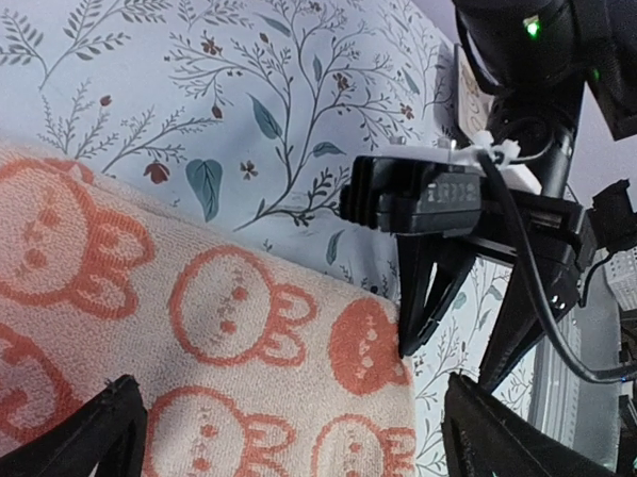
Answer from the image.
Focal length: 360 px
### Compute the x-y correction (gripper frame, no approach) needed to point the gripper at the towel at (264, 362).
1.3 centimeters to the left; 3.1 centimeters down

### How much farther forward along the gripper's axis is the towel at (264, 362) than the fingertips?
Around 4.2 centimeters

